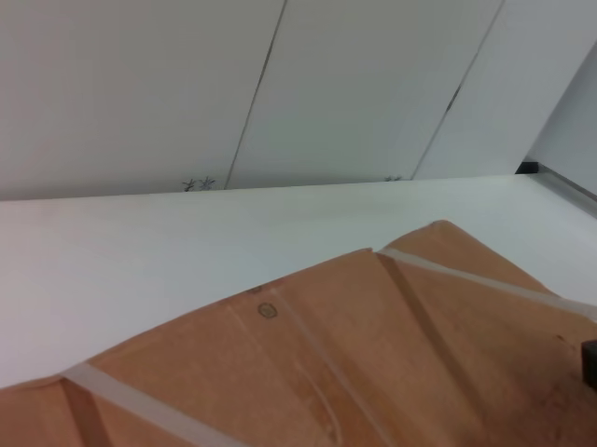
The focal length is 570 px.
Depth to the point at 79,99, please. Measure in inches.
24.6
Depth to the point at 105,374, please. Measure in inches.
17.5
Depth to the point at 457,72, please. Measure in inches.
38.7
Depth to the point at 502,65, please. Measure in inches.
41.3
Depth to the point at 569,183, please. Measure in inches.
52.8
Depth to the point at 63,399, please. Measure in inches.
16.4
